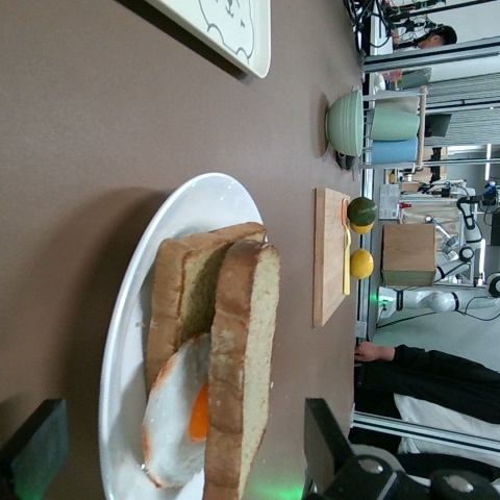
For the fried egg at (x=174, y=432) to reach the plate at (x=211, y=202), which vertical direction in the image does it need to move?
up
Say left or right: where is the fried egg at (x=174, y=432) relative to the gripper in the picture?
left
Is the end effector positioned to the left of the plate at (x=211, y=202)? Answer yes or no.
yes
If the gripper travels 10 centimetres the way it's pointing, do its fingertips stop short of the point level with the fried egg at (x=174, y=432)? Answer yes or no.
no
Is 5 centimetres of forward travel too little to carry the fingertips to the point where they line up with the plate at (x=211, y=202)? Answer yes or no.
yes
